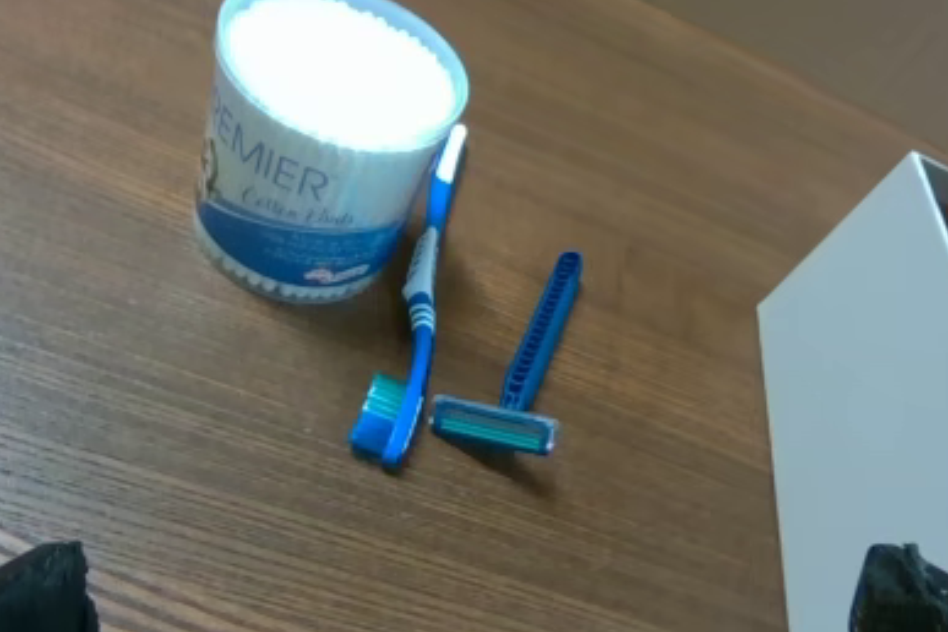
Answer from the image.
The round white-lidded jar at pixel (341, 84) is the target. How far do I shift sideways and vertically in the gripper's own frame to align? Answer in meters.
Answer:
left: 0.042 meters, up: 0.024 meters
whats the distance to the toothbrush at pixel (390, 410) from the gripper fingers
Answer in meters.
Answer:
0.166 meters
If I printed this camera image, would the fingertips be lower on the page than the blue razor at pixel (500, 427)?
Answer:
yes
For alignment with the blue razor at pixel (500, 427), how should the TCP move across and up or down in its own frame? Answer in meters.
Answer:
right: 0.008 meters, down: 0.083 meters
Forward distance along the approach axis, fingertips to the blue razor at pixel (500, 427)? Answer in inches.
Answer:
6.0 inches
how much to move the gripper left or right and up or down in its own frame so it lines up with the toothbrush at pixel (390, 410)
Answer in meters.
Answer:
left: 0.028 meters, down: 0.073 meters
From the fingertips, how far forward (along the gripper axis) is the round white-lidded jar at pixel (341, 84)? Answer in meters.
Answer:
0.181 meters
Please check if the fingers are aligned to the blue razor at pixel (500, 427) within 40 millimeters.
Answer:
no
